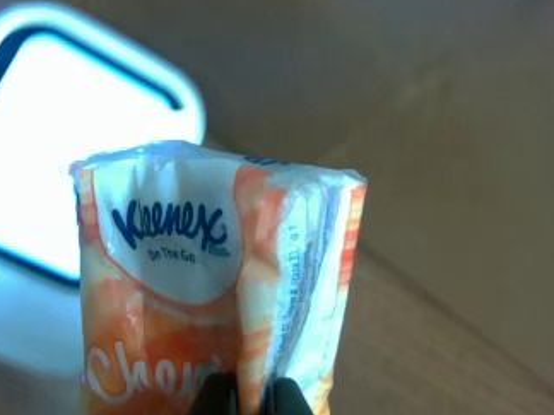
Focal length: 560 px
Input: Between the surface at (312, 284) and the surface at (527, 357), which is nearer the lens?
a) the surface at (312, 284)
b) the surface at (527, 357)
Output: a) the surface at (312, 284)
Input: I want to know how far the surface at (387, 58) is from the camera.
a) 16 centimetres
b) 24 centimetres
c) 36 centimetres
Output: b) 24 centimetres
Input: Give me the direct distance from the surface at (274, 99) to the surface at (491, 120).
a) 11 centimetres
b) 3 centimetres
c) 6 centimetres
Output: a) 11 centimetres
Input: How far is the surface at (36, 91) to the surface at (527, 357)?
a) 16 centimetres
b) 33 centimetres
c) 69 centimetres
Output: b) 33 centimetres
Input: Camera distance of the surface at (491, 120)?
a) 14 centimetres
b) 24 centimetres
c) 8 centimetres
Output: b) 24 centimetres
Input: How long would a straight line from the surface at (77, 98) to the surface at (312, 284) be?
a) 7 centimetres
b) 15 centimetres
Output: b) 15 centimetres
